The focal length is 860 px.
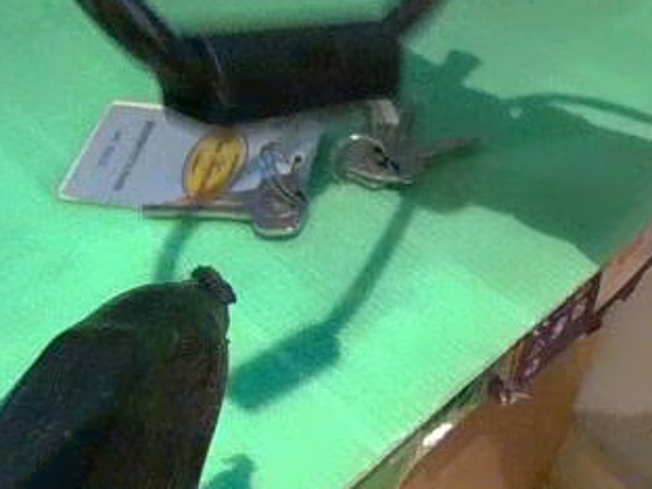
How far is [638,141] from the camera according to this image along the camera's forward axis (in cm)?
32.3

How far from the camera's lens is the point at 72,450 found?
67 mm

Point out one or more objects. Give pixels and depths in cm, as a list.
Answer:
- keys (295,182): 30.8 cm

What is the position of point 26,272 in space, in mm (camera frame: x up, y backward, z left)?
(-10, -287, 96)

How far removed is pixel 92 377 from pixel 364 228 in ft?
0.731

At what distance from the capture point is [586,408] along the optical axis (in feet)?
2.670

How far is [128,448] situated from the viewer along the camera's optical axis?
7.3cm

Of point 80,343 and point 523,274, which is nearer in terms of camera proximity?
point 80,343

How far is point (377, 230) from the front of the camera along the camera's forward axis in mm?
294

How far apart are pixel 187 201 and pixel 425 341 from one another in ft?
0.322

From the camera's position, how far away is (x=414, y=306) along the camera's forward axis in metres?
0.275

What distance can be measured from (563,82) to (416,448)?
0.175 meters

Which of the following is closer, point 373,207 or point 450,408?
point 450,408

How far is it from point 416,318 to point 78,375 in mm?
203

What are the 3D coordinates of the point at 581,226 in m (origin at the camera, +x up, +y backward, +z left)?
(0.006, -0.294, -0.092)

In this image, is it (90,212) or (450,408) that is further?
(90,212)

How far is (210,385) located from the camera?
9.7 cm

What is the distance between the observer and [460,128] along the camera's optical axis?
1.073 ft
